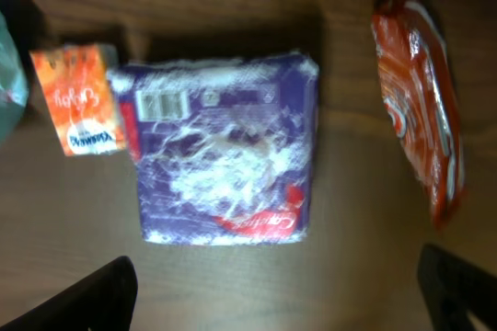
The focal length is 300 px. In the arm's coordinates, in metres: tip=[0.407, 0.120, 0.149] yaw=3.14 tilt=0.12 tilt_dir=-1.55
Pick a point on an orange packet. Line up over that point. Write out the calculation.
Orange packet: pixel (71, 67)
Spot straight below the gripper: (269, 174)
Error right in the picture ≈ -0.130 m
Error up in the picture ≈ 0.064 m
Picture right, in the arm's axes = (cos(yaw), sin(yaw)) = (cos(3.14), sin(3.14)) = (-1.000, 0.002)
Picture up, in the arm's axes = (-sin(yaw), cos(yaw)) = (-0.002, -1.000)
Move = error right × picture right + error up × picture up = -0.130 × (-1.000, 0.002) + 0.064 × (-0.002, -1.000) = (0.130, -0.064) m
New position = tip + move = (0.407, 0.120) + (0.130, -0.064) = (0.537, 0.056) m
Length of the move = √(0.130² + (-0.064)²) = 0.145 m
Lined up to begin with (within 0.02 m)? 0.145 ≥ 0.02, so no
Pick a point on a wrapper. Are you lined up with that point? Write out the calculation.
Wrapper: pixel (218, 115)
Spot straight below the gripper: (269, 174)
Error right in the picture ≈ -0.030 m
Error up in the picture ≈ 0.036 m
Picture right, in the arm's axes = (cos(yaw), sin(yaw)) = (cos(3.14), sin(3.14)) = (-1.000, 0.002)
Picture up, in the arm's axes = (-sin(yaw), cos(yaw)) = (-0.002, -1.000)
Move = error right × picture right + error up × picture up = -0.030 × (-1.000, 0.002) + 0.036 × (-0.002, -1.000) = (0.030, -0.036) m
New position = tip + move = (0.407, 0.120) + (0.030, -0.036) = (0.437, 0.084) m
Length of the move = √(0.030² + (-0.036)²) = 0.047 m
Lined up (within 0.02 m)? 0.047 ≥ 0.02, so no
